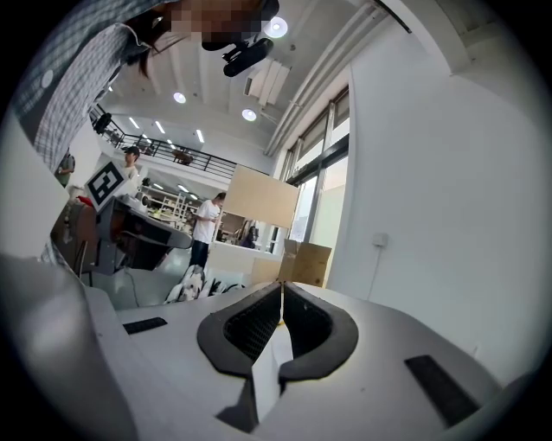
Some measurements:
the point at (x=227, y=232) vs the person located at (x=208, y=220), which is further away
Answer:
The point at (x=227, y=232).
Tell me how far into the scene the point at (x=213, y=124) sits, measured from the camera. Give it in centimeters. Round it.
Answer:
Around 446 cm.
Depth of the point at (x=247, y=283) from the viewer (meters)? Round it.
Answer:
Around 1.70 m.
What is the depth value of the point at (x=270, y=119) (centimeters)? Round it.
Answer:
Around 408 cm.
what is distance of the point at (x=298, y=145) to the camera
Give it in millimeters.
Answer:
Around 3832 mm.
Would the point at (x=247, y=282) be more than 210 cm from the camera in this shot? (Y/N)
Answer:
N.
